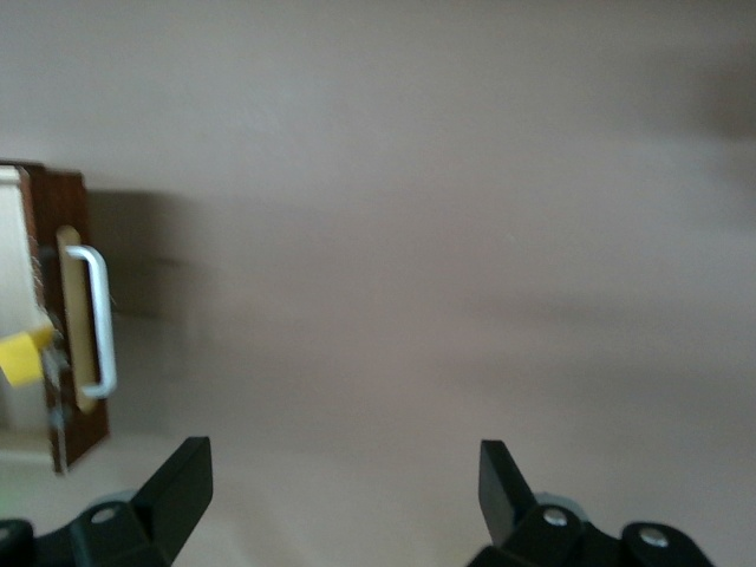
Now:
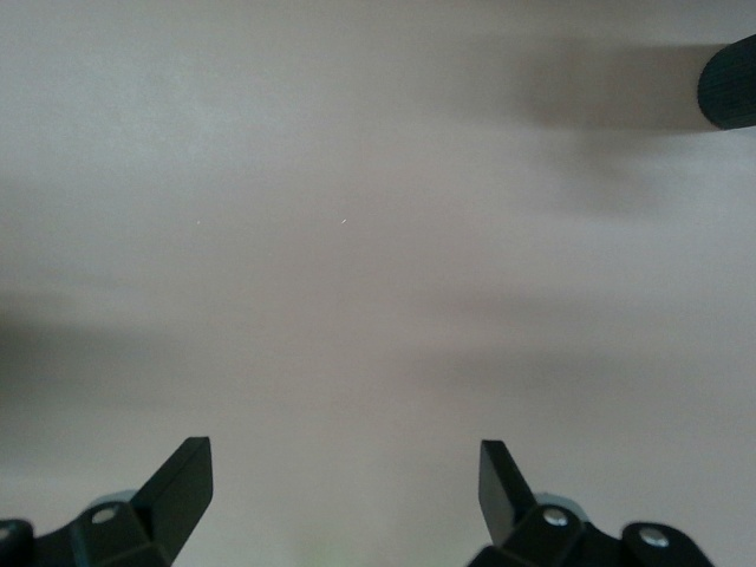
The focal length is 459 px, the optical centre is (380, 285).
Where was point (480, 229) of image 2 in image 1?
[650, 241]
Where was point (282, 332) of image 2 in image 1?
[442, 338]
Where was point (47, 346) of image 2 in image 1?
[229, 342]
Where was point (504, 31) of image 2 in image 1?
[691, 36]
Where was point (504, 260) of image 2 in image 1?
[675, 272]
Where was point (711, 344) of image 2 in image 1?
out of view
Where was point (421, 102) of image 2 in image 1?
[594, 113]
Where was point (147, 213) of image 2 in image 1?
[323, 223]
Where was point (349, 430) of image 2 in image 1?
[500, 436]
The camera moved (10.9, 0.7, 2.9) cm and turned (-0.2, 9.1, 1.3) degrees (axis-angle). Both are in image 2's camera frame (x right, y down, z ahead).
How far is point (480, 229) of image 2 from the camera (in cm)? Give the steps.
Same point in image 1: (650, 241)
Lens distortion: small
Corrected for the turn = (650, 241) rotated by (0.2, -9.1, -1.3) degrees = (559, 238)
Shift in x = 559 − 480 = 79 px
Pixels from centre = 559 − 380 = 179 px
Depth = (focal length × move right − pixels from centre × move ahead) ÷ shift = (459 × 10.9 − 179 × 2.9) ÷ 79 = (5003.1 − 519.1) ÷ 79 = 4484 ÷ 79 = 56.8 cm
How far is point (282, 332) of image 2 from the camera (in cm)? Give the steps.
Same point in image 1: (442, 338)
Lens distortion: small
Corrected for the turn = (442, 338) rotated by (0.2, -9.1, -1.3) degrees = (370, 335)
Shift in x = 370 − 282 = 88 px
Pixels from centre = 370 − 380 = -10 px
Depth = (focal length × move right − pixels from centre × move ahead) ÷ shift = (459 × 10.9 − (-10) × 2.9) ÷ 88 = (5003.1 − (-29)) ÷ 88 = 5032.1 ÷ 88 = 57.2 cm
